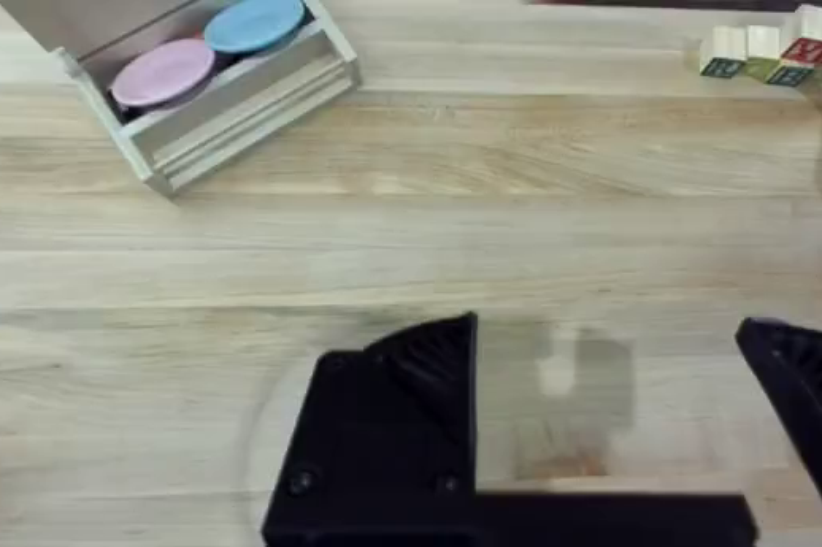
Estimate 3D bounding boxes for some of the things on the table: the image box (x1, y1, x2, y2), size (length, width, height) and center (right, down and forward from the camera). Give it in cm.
1. wooden letter block: [700, 25, 746, 79], [3.4, 3.4, 3.1], [27.0, -19.3, 48.8] cm
2. wooden letter block: [744, 25, 781, 82], [3.7, 3.0, 3.3], [30.3, -19.3, 48.5] cm
3. wooden letter block: [766, 62, 814, 87], [3.0, 0.9, 2.6], [33.5, -17.5, 48.4] cm

